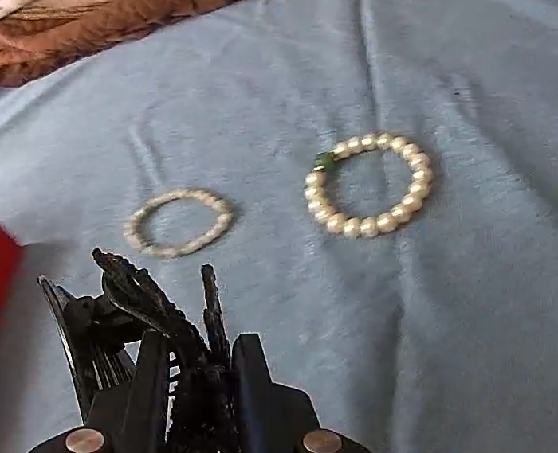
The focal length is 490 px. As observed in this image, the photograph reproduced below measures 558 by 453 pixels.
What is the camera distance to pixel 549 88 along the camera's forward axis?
26.0cm

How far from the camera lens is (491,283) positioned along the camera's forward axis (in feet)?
0.699

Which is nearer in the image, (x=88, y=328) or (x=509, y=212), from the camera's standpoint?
(x=88, y=328)

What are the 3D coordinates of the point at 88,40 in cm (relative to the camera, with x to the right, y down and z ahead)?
(-20.1, -20.5, 47.6)

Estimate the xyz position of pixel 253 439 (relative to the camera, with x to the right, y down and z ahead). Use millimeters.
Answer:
(-3, 38, 82)

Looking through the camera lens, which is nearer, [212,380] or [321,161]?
[212,380]

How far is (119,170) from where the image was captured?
0.347 meters

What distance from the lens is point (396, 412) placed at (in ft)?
0.640

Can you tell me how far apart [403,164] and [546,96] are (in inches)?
4.07

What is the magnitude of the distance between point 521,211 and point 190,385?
189mm

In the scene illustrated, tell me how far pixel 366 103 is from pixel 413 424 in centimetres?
19.8

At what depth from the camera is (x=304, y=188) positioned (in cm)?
28.1

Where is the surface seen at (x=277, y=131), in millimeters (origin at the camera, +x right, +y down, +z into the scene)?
(-1, -62, 316)

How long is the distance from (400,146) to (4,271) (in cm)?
28.0

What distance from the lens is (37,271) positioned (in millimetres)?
313

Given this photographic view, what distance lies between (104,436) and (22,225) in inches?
12.78

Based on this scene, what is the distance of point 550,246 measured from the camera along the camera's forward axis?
0.693 ft

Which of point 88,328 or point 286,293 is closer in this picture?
point 88,328

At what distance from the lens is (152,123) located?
1.202 feet

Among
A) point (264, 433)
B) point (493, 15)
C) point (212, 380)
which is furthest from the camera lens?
point (493, 15)

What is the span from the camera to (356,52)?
0.337 metres

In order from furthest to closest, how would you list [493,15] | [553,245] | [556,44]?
[493,15]
[556,44]
[553,245]

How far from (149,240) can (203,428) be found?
20.0cm
